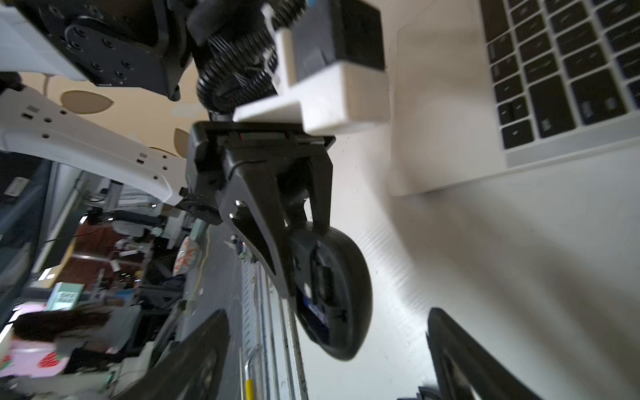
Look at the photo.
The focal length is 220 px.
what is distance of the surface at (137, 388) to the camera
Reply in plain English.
6.0 centimeters.
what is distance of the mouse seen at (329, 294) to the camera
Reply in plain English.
10.4 centimeters.
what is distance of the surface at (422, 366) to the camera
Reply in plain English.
15.3 centimeters.
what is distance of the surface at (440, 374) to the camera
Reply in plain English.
9.1 centimeters.
